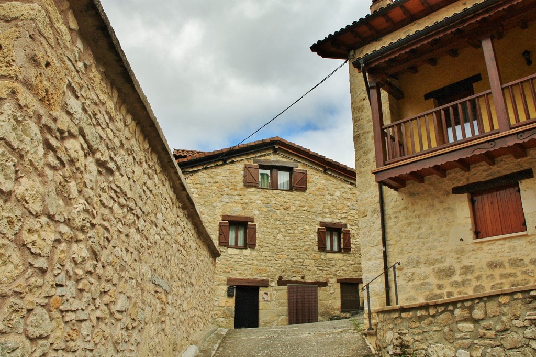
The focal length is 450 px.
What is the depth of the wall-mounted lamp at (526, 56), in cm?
772.3
